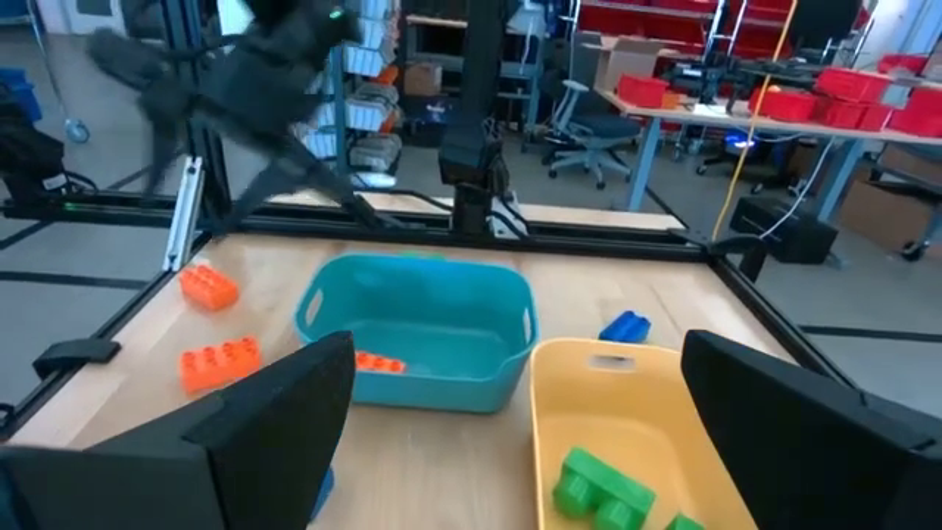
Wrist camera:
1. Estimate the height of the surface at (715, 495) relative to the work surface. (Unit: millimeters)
31 millimetres
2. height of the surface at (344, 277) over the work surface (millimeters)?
58 millimetres
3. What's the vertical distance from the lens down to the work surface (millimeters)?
316 millimetres
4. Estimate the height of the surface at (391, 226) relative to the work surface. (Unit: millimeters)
18 millimetres
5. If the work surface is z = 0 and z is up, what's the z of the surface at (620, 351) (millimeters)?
70 millimetres
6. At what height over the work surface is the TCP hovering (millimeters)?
246 millimetres
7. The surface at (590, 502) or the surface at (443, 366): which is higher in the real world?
the surface at (590, 502)
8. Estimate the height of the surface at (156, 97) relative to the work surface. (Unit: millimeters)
241 millimetres
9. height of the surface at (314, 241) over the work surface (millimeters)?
0 millimetres
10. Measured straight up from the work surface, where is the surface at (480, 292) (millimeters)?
47 millimetres
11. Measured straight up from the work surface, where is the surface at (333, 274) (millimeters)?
67 millimetres
